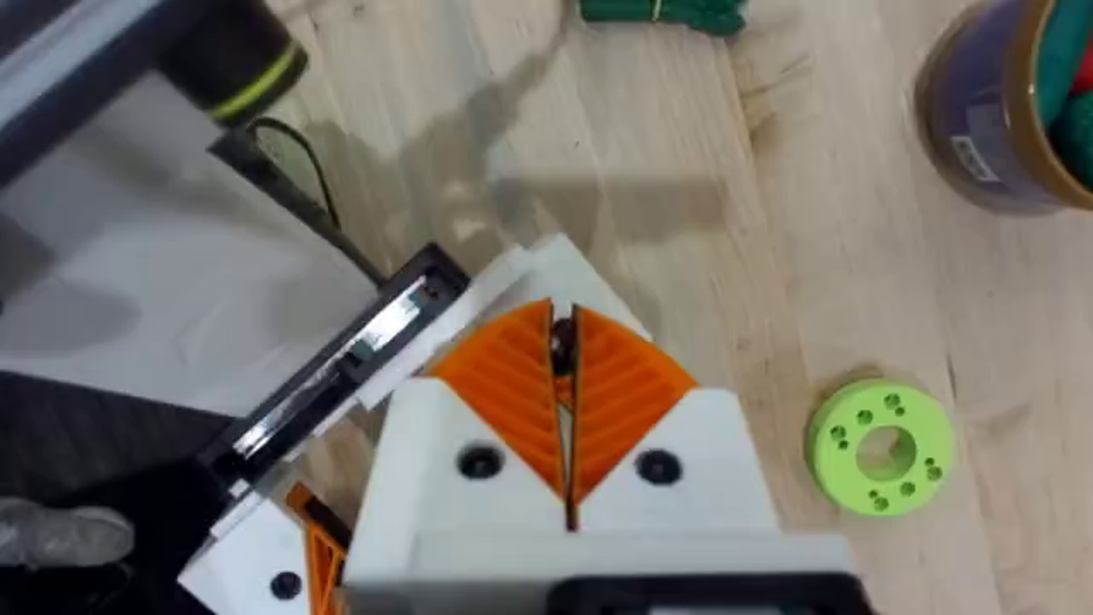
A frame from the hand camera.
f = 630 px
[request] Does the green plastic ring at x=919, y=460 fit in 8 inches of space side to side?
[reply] Yes.
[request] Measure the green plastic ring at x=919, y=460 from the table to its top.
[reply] 0.8 inches.
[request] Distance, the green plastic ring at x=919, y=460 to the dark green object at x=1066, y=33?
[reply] 9.6 inches.
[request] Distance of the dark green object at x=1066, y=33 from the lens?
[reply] 11.7 inches.
